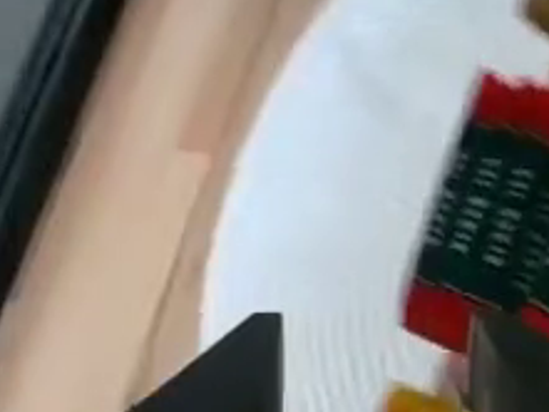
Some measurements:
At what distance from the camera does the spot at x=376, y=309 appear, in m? 0.276 m
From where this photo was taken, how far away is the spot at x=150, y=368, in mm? 327 mm
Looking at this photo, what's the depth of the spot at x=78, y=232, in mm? 384 mm
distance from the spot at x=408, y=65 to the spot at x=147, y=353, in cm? 15.5 cm
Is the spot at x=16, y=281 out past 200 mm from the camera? Yes
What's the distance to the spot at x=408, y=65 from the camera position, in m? 0.307 m
